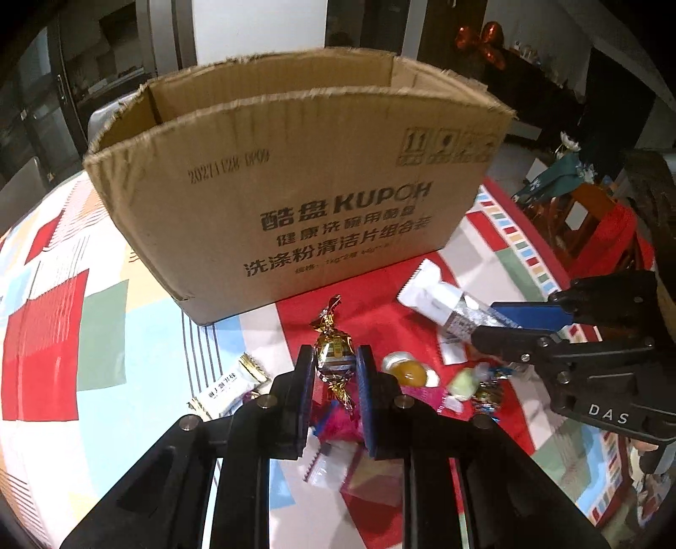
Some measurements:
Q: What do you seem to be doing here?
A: Picking up wrapped candies, probably to put them in the box.
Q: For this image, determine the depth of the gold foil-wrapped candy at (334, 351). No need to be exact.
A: 12 cm
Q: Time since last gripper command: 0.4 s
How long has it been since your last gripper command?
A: 0.4 seconds
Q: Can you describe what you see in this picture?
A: A gripper holds a shiny gold-wrapped candy above a colorful patterned tablecloth, with more wrapped items scattered nearby, an open cardboard box behind them and another gripper at the right.
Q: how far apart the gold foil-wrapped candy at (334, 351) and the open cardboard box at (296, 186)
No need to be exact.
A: 8 cm
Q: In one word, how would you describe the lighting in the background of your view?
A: Dim
